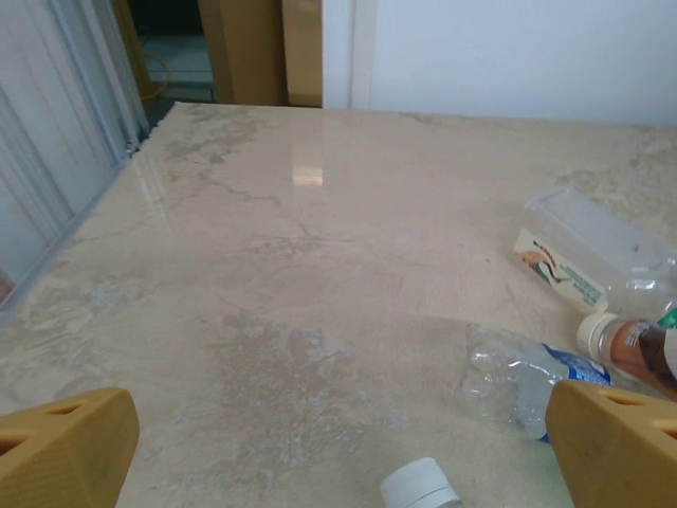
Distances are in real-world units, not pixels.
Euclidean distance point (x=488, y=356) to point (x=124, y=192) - 35.7 centimetres
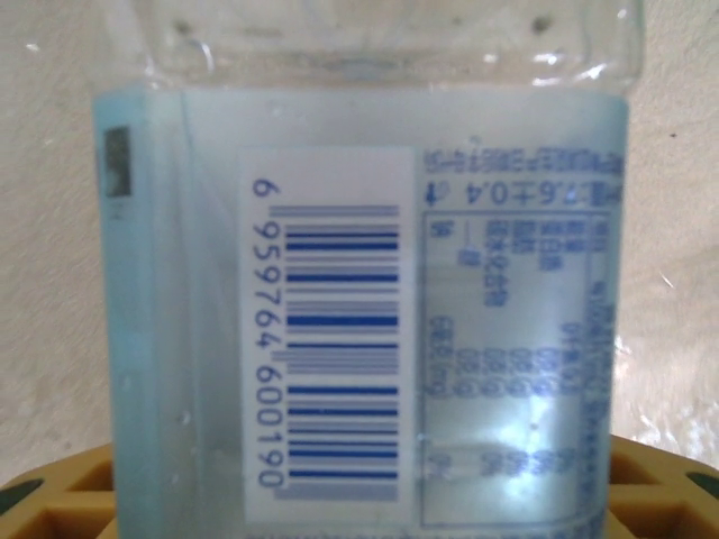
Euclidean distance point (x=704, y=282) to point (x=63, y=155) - 14.9 centimetres
